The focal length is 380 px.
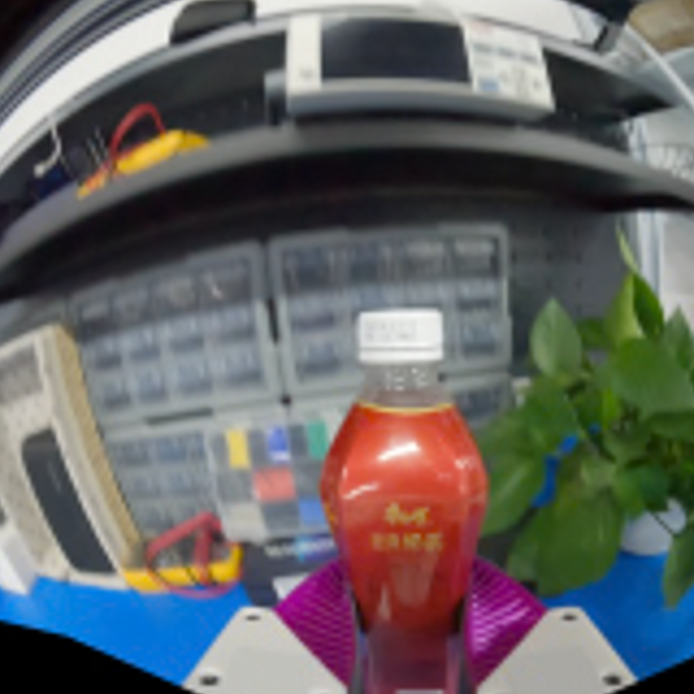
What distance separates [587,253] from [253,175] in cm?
59.8

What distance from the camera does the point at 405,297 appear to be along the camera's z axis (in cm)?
43.2

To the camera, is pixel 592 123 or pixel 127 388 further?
pixel 592 123

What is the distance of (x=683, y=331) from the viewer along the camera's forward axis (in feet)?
0.89

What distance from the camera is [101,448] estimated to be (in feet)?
1.38

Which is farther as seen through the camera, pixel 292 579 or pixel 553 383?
pixel 292 579

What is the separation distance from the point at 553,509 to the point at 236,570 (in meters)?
0.36

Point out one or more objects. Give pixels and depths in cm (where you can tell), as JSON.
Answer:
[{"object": "leafy green plant", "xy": [665, 431], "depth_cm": 22.5}, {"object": "white cap", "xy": [405, 340]}, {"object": "blue tabletop", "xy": [93, 613]}, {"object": "framed flat panel", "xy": [49, 461]}, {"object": "bottle", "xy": [405, 518]}]

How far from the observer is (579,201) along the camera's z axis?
1.874ft

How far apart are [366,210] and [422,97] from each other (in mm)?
314

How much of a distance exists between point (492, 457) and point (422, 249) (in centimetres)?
24.2

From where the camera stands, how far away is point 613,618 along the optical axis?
0.23 meters

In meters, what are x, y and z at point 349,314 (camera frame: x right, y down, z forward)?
(0.002, -0.037, 0.431)

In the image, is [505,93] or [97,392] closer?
[505,93]

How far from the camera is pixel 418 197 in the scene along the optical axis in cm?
55.2

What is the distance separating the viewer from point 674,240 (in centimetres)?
63.2

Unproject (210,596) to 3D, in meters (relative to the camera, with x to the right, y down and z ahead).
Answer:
(-0.180, 0.289, 0.364)

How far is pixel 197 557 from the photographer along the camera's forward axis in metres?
0.38
